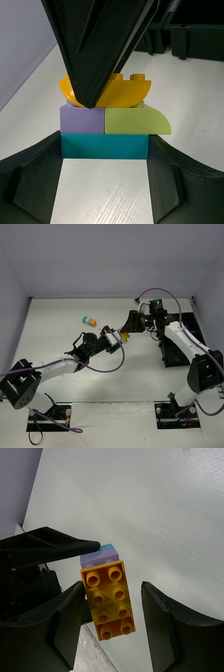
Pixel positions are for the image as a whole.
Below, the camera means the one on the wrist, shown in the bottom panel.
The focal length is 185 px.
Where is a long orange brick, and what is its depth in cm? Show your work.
Location: (107, 600)
Opposite edges: (89, 605), (129, 594)
Apparent size = √((129 - 89)² + (605 - 594)²) = 41 px
True size ≈ 3.1 cm
Distance = focal length · true size / apparent size = 185 · 3.1 / 41 = 14.0 cm
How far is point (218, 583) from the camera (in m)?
0.27
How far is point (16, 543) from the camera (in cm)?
17.8
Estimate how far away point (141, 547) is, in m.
0.36
